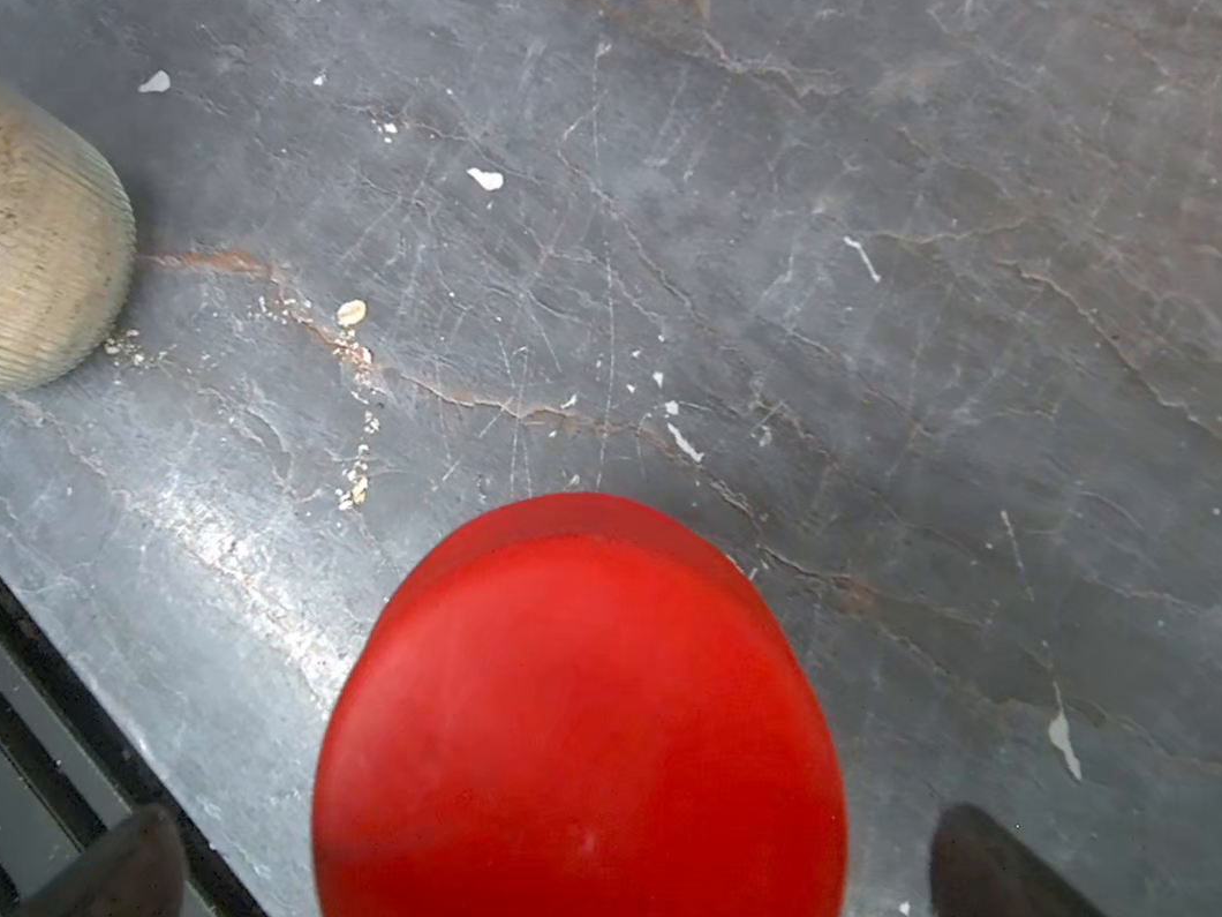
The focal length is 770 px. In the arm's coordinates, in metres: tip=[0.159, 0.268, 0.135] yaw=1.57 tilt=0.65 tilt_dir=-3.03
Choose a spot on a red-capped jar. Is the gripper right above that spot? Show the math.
Red-capped jar: pixel (578, 736)
Where the gripper would land: (564, 846)
Error right in the picture ~ 0.002 m
Error up in the picture ~ 0.015 m
Picture right, in the arm's axes = (cos(yaw), sin(yaw)) = (cos(1.57), sin(1.57)) = (0.001, 1.000)
Picture up, in the arm's axes = (-sin(yaw), cos(yaw)) = (-1.000, 0.001)
Move = error right * picture right + error up * picture up = 0.002 * (0.001, 1.000) + 0.015 * (-1.000, 0.001) = (-0.015, 0.002) m
Goal = tip + move = (0.159, 0.268) + (-0.015, 0.002) = (0.144, 0.270) m
Distance to move = sqrt((-0.015)**2 + 0.002**2) = 0.015 m
Lined up (within 0.02 m)? 0.015 < 0.02, so yes
